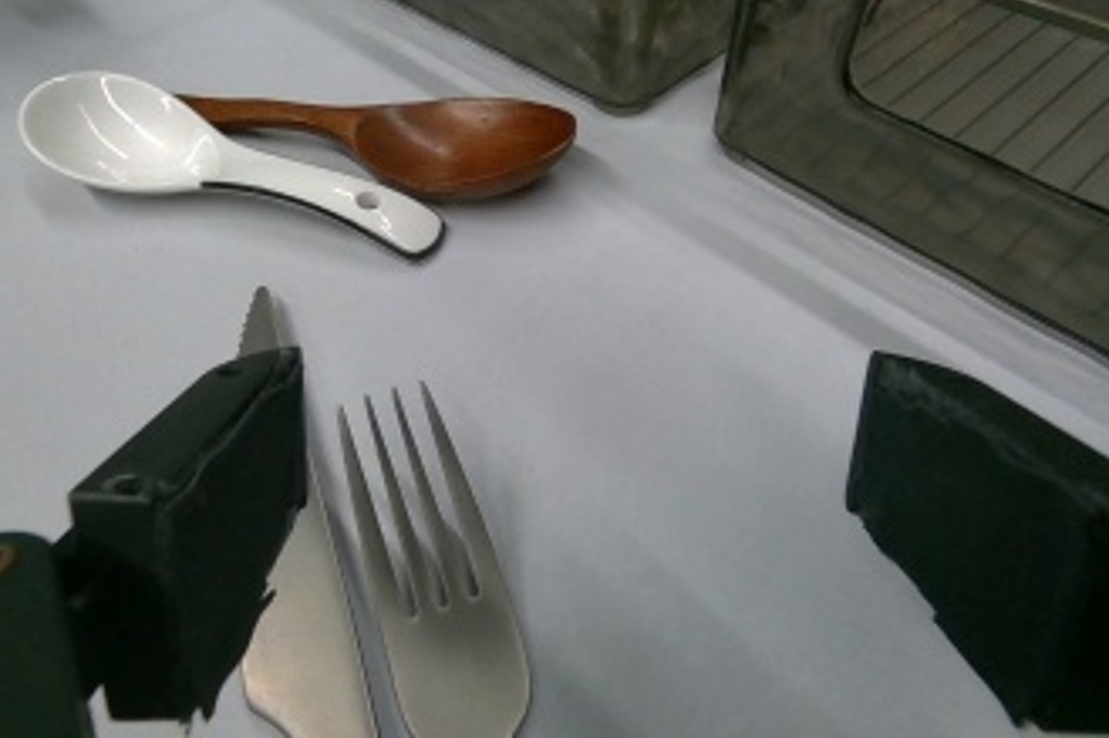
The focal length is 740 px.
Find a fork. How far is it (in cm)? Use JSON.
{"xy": [460, 665], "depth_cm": 12.6}
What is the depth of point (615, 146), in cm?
21.3
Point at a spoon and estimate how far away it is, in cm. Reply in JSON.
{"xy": [109, 129], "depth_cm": 22.0}
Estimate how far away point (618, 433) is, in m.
0.153
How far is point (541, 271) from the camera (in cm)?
18.4
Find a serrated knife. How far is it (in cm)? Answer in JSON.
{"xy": [305, 679], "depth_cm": 12.5}
